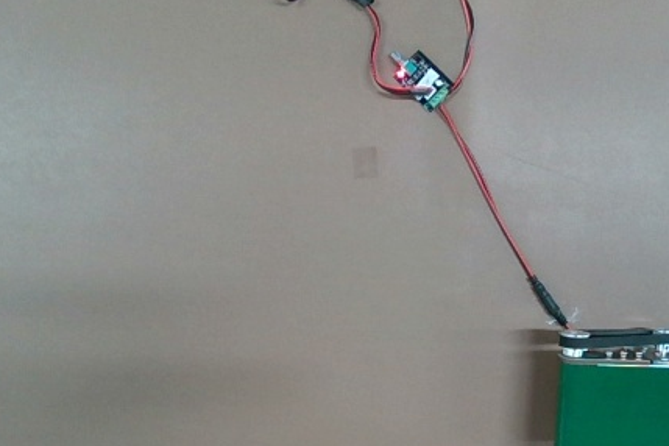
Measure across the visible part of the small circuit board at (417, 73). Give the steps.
True size ≈ 6.4 cm
Endpoints: (396, 52), (443, 99)
Size in pixels = sqrt((443 - 396)^2 + (99 - 52)^2) = 66 px
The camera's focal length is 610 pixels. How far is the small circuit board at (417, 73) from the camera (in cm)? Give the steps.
Distance from the camera = focal length * true size / size in pixels = 610 * 6.4 / 66 = 59.2 cm
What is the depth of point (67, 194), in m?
0.572
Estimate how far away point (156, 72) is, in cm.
56.5
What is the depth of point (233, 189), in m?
0.581
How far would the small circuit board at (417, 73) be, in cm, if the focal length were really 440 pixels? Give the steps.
Distance from the camera = focal length * true size / size in pixels = 440 * 6.4 / 66 = 42.7 cm
